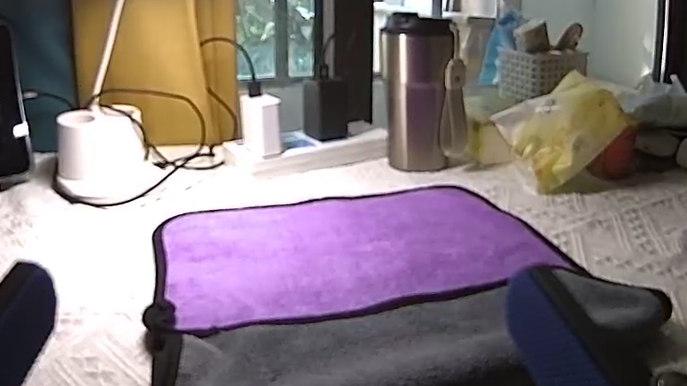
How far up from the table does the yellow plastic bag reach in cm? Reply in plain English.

It stands 9.6 centimetres high.

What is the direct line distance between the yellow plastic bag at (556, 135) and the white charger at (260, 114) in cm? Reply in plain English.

Just about 29.7 centimetres.

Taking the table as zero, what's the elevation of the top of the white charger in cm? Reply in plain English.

It reaches 7.1 centimetres.

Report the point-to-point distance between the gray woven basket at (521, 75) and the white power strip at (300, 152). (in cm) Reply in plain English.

I get 30.8 centimetres.

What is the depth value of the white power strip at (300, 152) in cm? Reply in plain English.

The white power strip at (300, 152) sits about 57.6 centimetres away.

